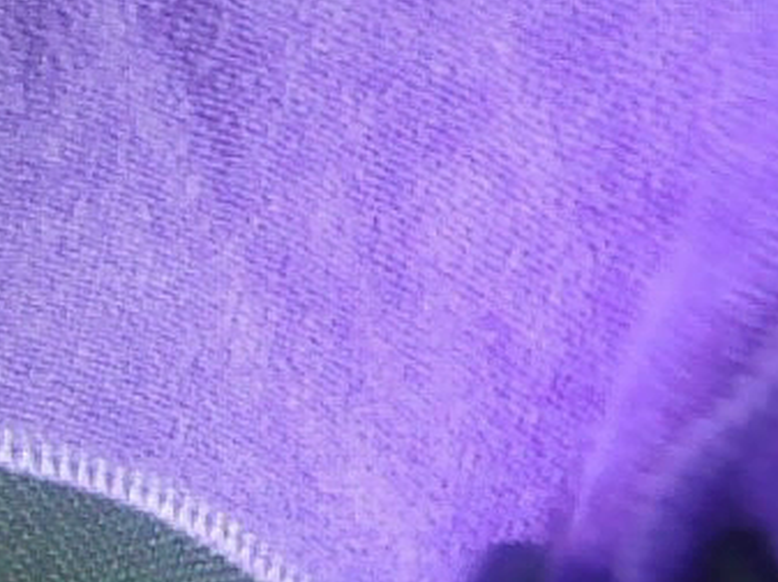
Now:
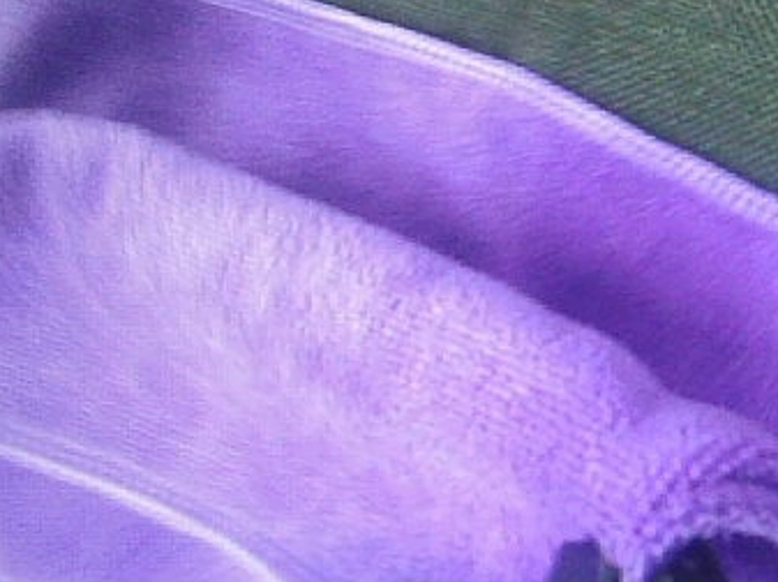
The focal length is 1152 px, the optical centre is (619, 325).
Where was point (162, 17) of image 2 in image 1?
out of view
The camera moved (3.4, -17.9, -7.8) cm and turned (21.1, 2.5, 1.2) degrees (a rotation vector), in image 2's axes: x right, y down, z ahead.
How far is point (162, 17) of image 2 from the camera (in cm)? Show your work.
Match in image 1: out of view, so can't triangulate
Estimated depth ≈ 23.6 cm
